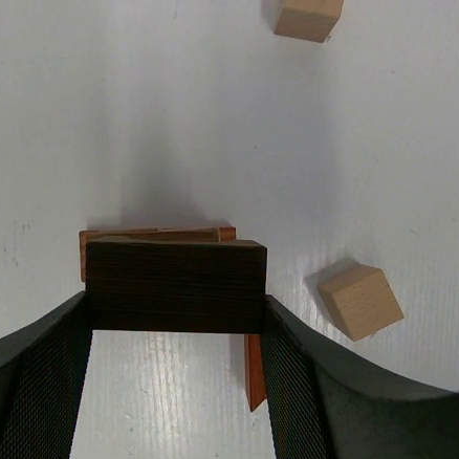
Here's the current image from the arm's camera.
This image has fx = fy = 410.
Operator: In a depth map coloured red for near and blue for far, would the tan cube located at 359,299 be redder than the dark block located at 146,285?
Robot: no
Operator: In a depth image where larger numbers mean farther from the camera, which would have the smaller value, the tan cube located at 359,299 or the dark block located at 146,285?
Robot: the dark block
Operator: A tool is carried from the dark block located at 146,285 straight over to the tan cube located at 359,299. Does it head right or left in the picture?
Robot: right
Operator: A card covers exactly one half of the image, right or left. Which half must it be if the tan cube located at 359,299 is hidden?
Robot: right
